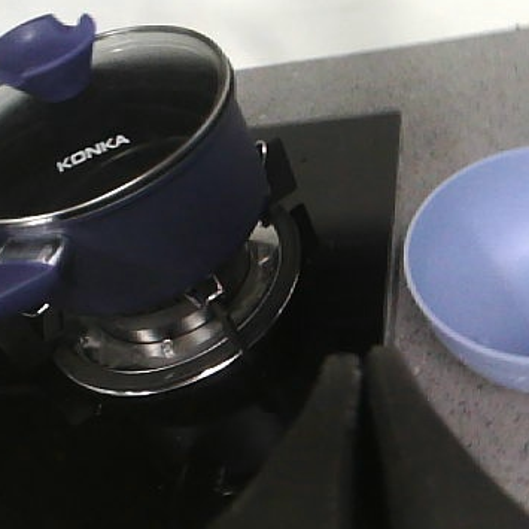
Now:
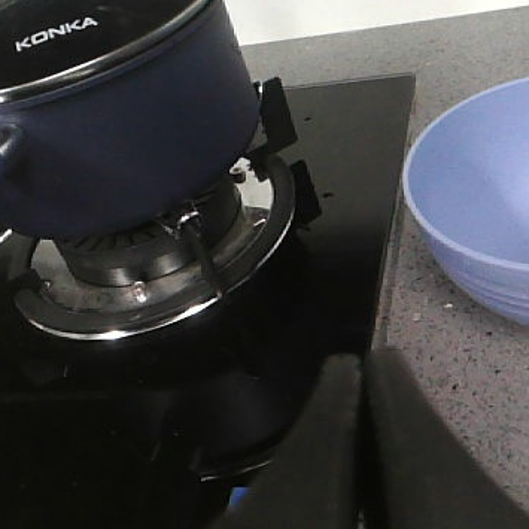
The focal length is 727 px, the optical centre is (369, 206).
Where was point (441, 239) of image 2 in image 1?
[441, 329]
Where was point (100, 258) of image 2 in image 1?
[132, 322]
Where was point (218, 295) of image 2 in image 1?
[239, 352]
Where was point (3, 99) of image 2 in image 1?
[52, 219]
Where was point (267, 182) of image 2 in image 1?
[271, 228]
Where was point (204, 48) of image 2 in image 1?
[221, 148]
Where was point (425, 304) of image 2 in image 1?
[424, 358]
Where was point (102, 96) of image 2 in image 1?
[137, 208]
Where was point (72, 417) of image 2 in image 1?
[122, 472]
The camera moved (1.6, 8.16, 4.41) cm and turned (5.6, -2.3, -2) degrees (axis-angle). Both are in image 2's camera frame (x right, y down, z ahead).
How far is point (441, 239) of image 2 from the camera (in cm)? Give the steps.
In image 1: (441, 329)
Lens distortion: small
Corrected for the turn = (441, 329) rotated by (-5.6, 2.3, 2) degrees = (467, 407)
Shift in y = 407 - 239 = 168 px
Pixels from centre = 407 - 206 = 201 px
Depth = (focal length × move down - pixels from centre × move ahead) / shift = (727 × 8.16 - 201 × 4.41) / 168 = (5932.32 - 886.41) / 168 = 5045.91 / 168 = 30.0 cm
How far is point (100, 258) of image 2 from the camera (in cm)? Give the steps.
In image 1: (132, 322)
Lens distortion: small
Corrected for the turn = (132, 322) rotated by (-5.6, 2.3, 2) degrees = (154, 386)
Shift in y = 386 - 258 = 128 px
Pixels from centre = 386 - 206 = 180 px
Depth = (focal length × move down - pixels from centre × move ahead) / shift = (727 × 8.16 - 180 × 4.41) / 128 = (5932.32 - 793.8) / 128 = 5138.52 / 128 = 40.1 cm
